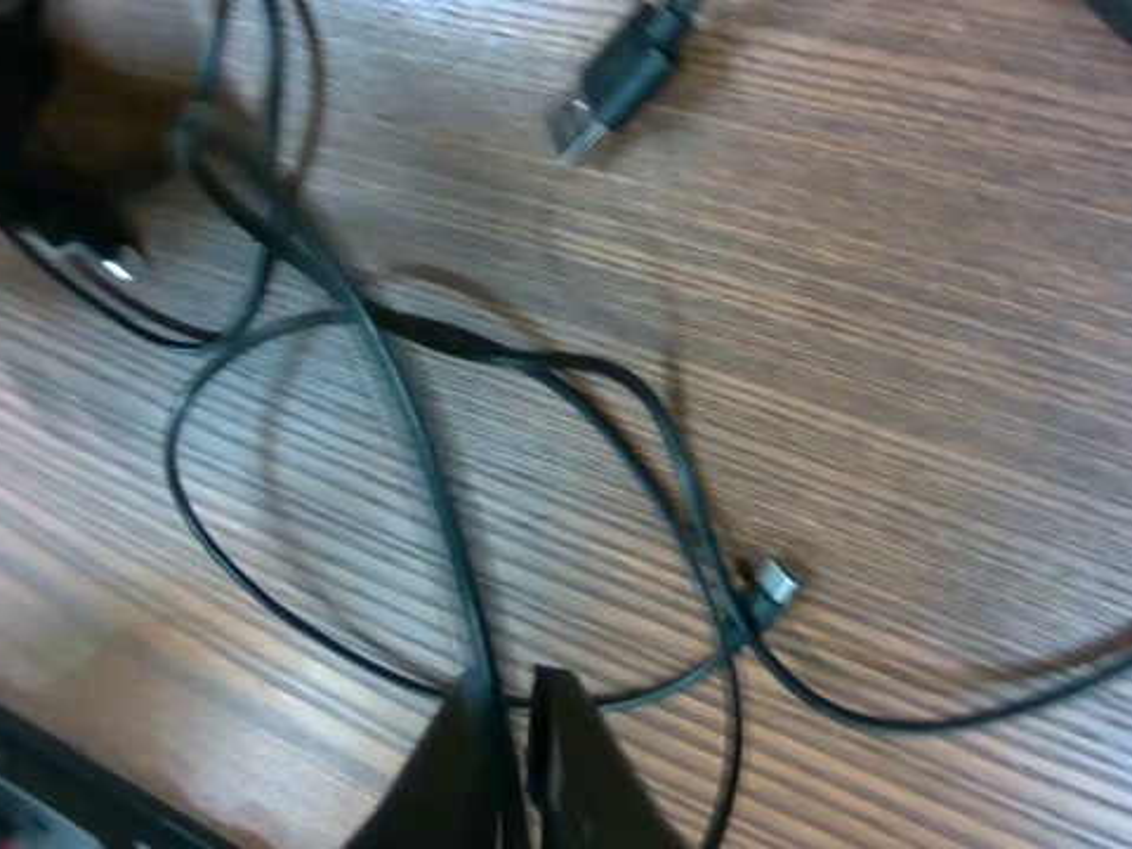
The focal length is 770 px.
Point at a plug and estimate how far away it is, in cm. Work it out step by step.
Location: (630, 69)
Edge pixels: (595, 60), (642, 102)
Apparent size = √((642 - 595)² + (102 - 60)²) = 63 px
Real size ≈ 1.2 cm
Distance = focal length · real size / apparent size = 770 · 1.2 / 63 = 14.7 cm
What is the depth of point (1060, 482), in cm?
14.5
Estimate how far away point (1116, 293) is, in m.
0.130
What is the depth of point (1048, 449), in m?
0.143
